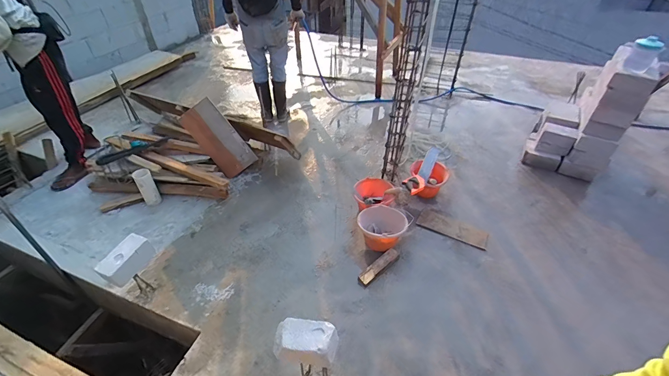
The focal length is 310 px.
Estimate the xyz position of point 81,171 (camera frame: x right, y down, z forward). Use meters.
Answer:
(-1.882, -0.122, 2.320)

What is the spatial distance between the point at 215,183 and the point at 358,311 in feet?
3.606

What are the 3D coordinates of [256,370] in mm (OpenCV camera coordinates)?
(-312, 732, 1251)

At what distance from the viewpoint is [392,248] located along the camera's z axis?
1.647m

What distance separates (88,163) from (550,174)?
10.071ft

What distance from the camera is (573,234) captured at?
1.687 metres

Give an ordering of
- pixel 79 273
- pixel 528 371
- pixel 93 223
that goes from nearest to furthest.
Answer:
pixel 528 371
pixel 79 273
pixel 93 223

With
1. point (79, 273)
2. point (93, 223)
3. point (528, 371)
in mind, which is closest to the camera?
point (528, 371)

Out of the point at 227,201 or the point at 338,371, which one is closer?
the point at 338,371

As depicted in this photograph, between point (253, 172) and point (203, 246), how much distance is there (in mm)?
688

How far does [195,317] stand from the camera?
1.418m

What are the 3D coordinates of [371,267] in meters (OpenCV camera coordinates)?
(0.183, 0.395, 1.554)

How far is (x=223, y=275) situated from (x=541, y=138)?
2.132 m

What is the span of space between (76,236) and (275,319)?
4.365ft

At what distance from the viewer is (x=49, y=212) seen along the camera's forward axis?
2.024m

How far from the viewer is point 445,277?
1545 millimetres

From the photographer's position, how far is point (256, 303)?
1459 millimetres

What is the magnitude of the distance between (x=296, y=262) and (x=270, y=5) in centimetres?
191.0

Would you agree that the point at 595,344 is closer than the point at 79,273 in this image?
Yes

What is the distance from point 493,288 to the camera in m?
1.510

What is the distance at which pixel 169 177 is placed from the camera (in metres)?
2.021

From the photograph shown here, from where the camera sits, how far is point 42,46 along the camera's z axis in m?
1.963

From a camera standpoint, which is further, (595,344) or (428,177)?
(428,177)
